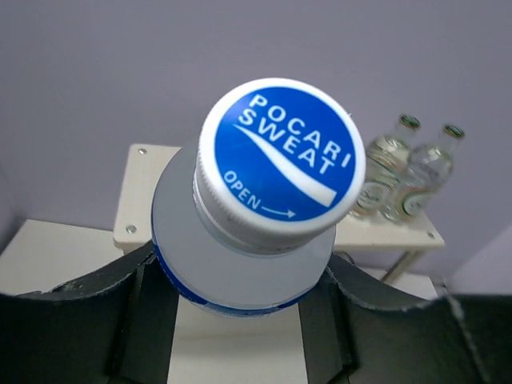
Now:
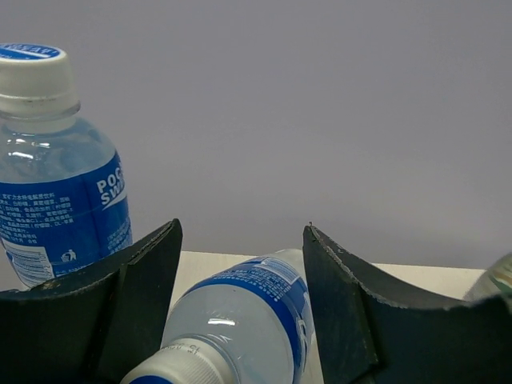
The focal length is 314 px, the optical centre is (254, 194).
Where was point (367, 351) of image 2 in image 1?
on the gripper
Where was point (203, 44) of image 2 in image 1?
[225, 22]
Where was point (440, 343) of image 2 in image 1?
on the gripper
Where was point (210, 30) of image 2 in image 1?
[230, 14]
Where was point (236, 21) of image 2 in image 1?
[246, 10]
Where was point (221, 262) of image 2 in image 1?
hidden
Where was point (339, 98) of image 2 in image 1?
[302, 59]
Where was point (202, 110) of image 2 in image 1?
[220, 62]
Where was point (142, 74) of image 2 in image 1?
[184, 37]
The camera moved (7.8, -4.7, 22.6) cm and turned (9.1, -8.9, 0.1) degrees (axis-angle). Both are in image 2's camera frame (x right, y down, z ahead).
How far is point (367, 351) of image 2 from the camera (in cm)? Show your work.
Match in image 1: it moves with the camera, so can't triangulate
Depth by eye ≈ 6.9 cm
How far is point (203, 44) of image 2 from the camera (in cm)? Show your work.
Match in image 1: (225, 22)
Lens distortion: small
Without the rotation = (225, 22) rotated by (-9.1, 8.9, -0.1) degrees = (274, 82)
Shift in x = 274 - 203 = 71 px
Pixels from centre = 274 - 254 = 20 px
Depth = (focal length * move right - pixels from centre * move ahead) / shift = (314 * 7.8 - 20 * 22.6) / 71 = (2449.2 - 452) / 71 = 1997.2 / 71 = 28.1 cm
